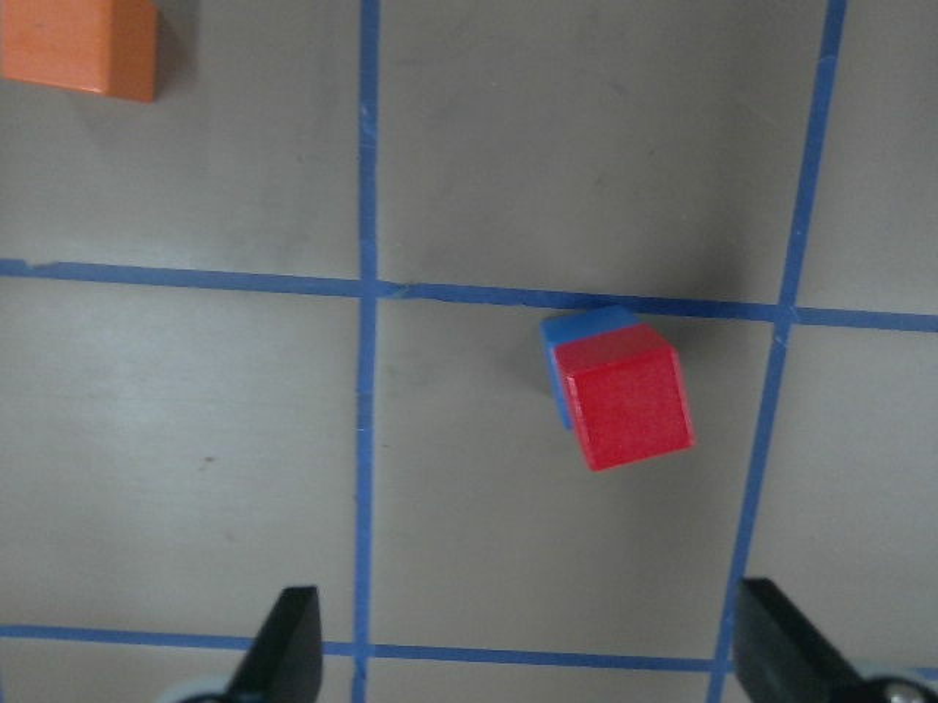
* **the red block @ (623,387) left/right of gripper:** Right.
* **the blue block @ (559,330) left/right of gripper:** Right.
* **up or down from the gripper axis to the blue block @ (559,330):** Up.
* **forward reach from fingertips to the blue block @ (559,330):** 21 centimetres.
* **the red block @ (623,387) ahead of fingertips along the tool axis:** 15 centimetres.
